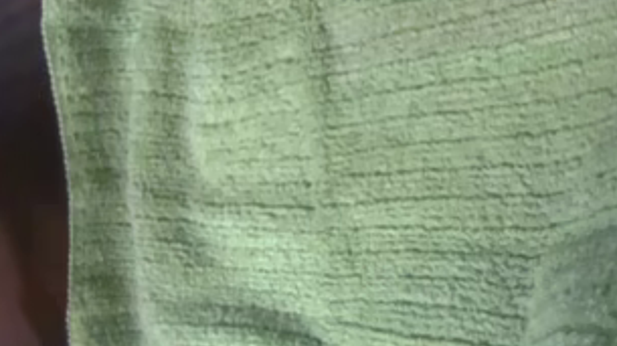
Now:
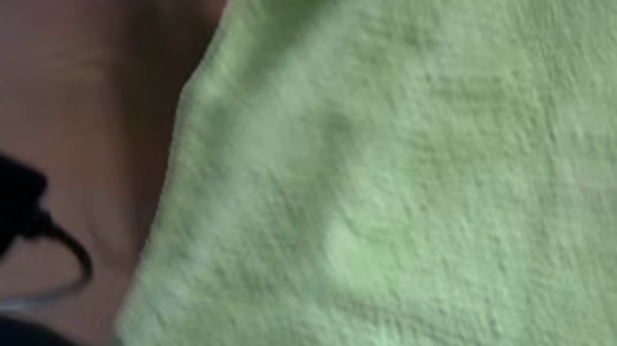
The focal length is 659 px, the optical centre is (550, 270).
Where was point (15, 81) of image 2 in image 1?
out of view
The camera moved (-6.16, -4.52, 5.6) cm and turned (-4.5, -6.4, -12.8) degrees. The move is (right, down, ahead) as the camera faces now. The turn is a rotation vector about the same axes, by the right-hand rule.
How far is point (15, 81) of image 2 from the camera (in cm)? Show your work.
Same point in image 1: out of view, so can't triangulate
Depth by eye ≈ 50.7 cm
